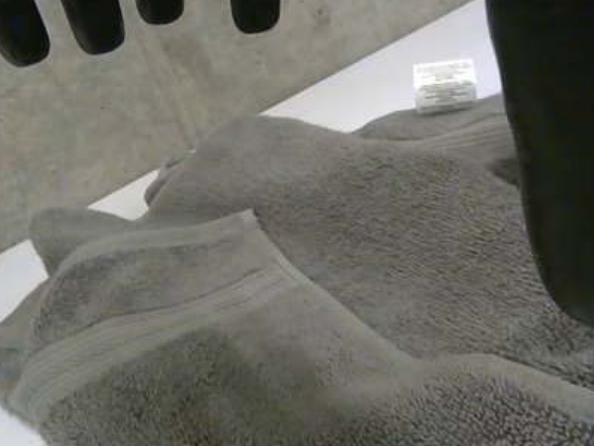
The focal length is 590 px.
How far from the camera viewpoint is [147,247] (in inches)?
13.30

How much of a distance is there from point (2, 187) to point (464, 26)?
57.2 cm

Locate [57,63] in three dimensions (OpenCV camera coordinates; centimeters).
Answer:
(-24.7, -16.5, 58.8)

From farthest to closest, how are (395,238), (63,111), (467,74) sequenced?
(63,111), (467,74), (395,238)

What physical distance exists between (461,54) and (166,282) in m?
0.47

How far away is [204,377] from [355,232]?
4.10 inches

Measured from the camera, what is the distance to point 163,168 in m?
0.67

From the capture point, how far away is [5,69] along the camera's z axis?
1.855 ft

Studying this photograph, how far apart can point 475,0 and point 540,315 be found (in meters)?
0.69

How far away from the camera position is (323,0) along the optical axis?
71.9 centimetres

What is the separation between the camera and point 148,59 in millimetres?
633

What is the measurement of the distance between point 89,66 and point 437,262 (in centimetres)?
47.3

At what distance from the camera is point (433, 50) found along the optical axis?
2.266 feet

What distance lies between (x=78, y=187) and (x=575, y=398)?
550 mm

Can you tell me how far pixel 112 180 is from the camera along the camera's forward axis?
64.5 centimetres

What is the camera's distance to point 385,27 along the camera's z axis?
0.77 meters

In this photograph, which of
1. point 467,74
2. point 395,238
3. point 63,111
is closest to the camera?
point 395,238

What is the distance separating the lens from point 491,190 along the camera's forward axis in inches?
11.24

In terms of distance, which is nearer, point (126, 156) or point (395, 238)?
point (395, 238)

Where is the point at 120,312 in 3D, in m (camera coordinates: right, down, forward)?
(-0.093, 0.047, 0.307)

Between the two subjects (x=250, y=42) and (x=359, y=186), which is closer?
(x=359, y=186)

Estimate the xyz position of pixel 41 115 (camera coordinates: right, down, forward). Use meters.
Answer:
(-0.266, -0.111, 0.592)

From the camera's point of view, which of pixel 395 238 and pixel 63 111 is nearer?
pixel 395 238
